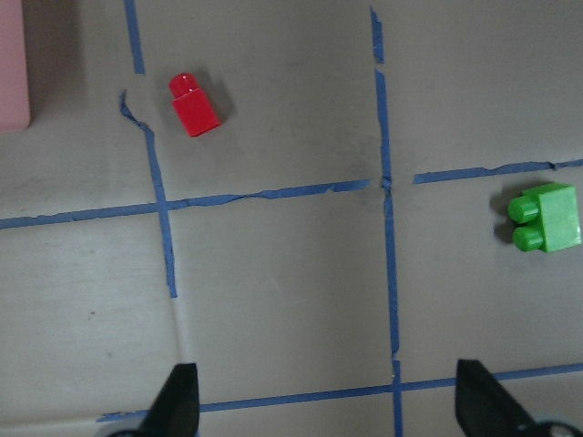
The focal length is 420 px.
How far do the fingertips need to slide left or right to match up with the block @ (x=545, y=213) (metres)? Format: JSON Count right as positive. Answer: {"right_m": 0.240}
In the hand cam, gripper up or down to aim squarely at the block @ (x=545, y=213)? Format: JSON Answer: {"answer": "up"}
Range to the block @ (x=545, y=213) (metres)? Format: JSON Answer: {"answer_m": 0.422}
